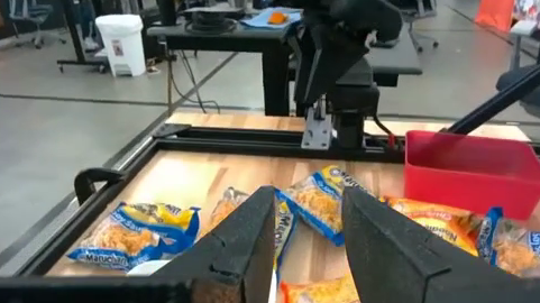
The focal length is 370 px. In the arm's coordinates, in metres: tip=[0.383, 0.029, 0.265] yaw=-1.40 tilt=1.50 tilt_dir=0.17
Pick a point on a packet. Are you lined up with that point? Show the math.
Packet: at (536, 254)
Spot straight below the gripper: below the picture
Offset right in the picture ≈ 0.269 m
Offset up in the picture ≈ 0.215 m
Picture right, in the arm's axes = (cos(yaw), sin(yaw)) = (cos(-1.40), sin(-1.40)) = (0.170, -0.985)
Picture up, in the arm's axes = (-sin(yaw), cos(yaw)) = (0.985, 0.170)
Move = offset right × picture right + offset up × picture up = 0.269 × (0.170, -0.985) + 0.215 × (0.985, 0.170) = (0.258, -0.228) m
New position = tip + move = (0.383, 0.029) + (0.258, -0.228) = (0.641, -0.199) m
Distance to move = √(0.258² + (-0.228)²) = 0.344 m
Lined up (within 0.02 m)? 0.344 ≥ 0.02, so no
